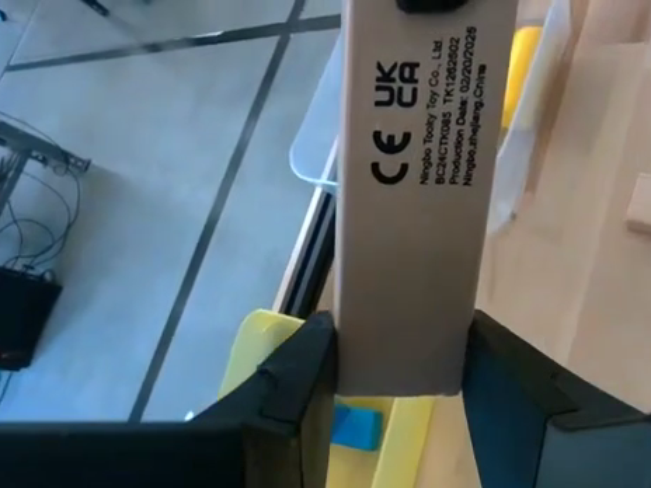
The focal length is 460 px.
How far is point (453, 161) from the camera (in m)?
0.082
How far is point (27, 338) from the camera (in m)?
2.166
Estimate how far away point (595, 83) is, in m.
0.298
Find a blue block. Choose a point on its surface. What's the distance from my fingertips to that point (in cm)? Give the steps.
Where the fingertips would meet: pixel (397, 336), depth ≈ 11.0 cm
Blue block: pixel (357, 432), depth ≈ 29.4 cm
Forward = object depth - fingertip depth = 29.4 - 11.0 = 18.4 cm
Right of the fingertips ≈ -0.9 cm
Down from the fingertips ≈ 9.5 cm
Total distance = √(forward² + right² + down²) = √(18.4² + (-0.9)² + 9.5²) = 20.7 cm
